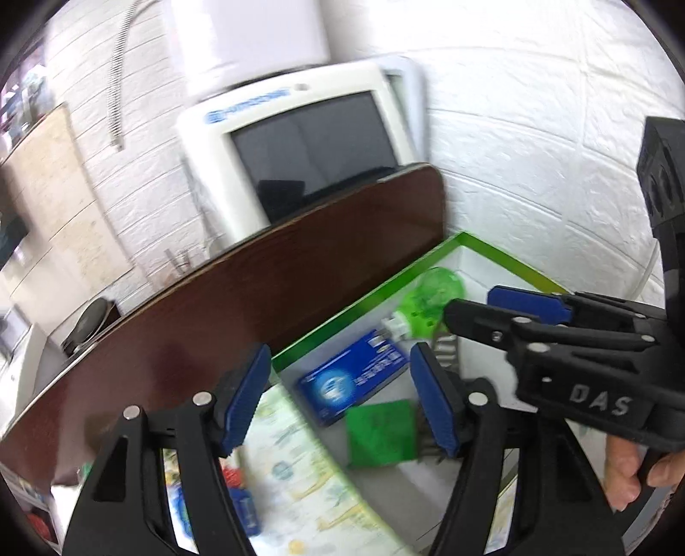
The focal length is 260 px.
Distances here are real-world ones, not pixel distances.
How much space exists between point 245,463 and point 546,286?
1.187 feet

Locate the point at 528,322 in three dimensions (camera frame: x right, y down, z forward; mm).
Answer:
(72, 17, 84)

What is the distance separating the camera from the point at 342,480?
0.596 ft

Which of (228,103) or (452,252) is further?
(452,252)

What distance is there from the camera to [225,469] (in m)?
0.179

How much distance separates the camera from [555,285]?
209mm

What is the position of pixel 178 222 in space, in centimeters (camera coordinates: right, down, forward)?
(-42.6, -14.9, 56.7)

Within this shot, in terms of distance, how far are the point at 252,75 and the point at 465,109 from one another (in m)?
0.208

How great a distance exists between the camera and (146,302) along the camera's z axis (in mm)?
144

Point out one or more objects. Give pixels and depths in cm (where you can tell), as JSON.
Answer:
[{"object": "green-rimmed white box", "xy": [508, 260], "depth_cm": 25.5}, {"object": "green card", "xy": [381, 432], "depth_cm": 19.2}, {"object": "dark brown board", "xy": [239, 308], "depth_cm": 18.9}, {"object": "clear green round container", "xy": [432, 299]}, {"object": "blue packet", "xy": [355, 380], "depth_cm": 23.7}, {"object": "white monitor", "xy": [299, 141], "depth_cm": 20.3}]

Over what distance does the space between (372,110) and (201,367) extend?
0.956 feet

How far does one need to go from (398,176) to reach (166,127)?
0.578m

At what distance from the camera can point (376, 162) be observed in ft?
0.814

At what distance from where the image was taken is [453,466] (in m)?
0.170

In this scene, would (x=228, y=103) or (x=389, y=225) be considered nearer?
(x=228, y=103)

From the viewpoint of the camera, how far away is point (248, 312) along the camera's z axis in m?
0.195

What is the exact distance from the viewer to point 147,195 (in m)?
0.483

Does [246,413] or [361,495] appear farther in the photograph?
[361,495]
